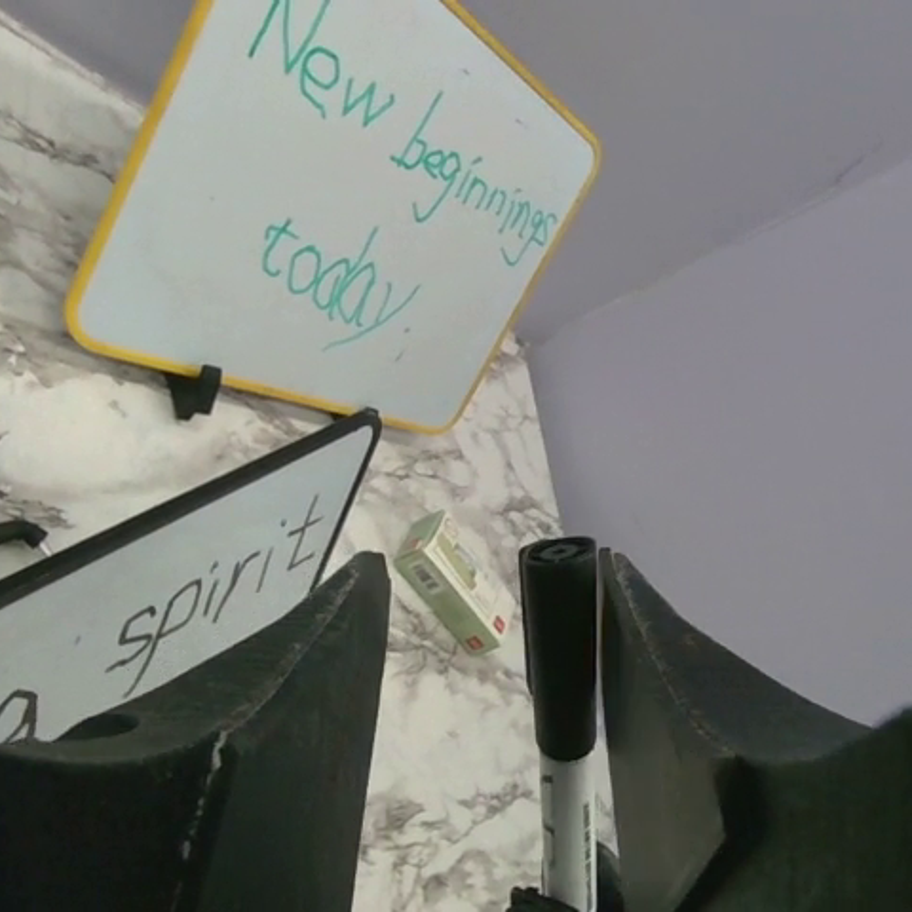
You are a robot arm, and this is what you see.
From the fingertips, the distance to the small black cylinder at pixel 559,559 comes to 2.3 cm.
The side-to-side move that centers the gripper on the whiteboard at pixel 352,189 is 10.3 cm left.
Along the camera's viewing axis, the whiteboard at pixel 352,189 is 52.3 cm out.
